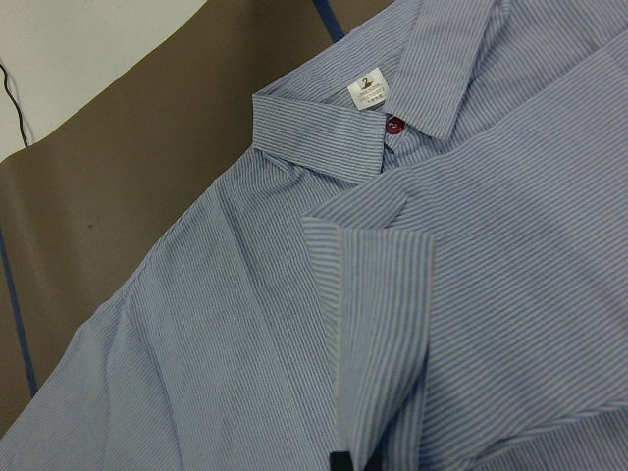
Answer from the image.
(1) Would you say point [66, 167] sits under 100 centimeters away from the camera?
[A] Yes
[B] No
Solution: [A] Yes
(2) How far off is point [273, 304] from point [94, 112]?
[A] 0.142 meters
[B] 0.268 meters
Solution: [B] 0.268 meters
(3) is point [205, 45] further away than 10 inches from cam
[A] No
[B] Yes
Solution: [B] Yes
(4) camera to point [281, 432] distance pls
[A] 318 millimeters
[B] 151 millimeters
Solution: [A] 318 millimeters
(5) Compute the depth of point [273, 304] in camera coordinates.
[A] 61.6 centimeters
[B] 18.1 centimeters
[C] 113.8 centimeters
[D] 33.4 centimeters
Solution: [D] 33.4 centimeters
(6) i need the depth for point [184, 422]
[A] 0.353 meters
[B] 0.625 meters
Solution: [A] 0.353 meters
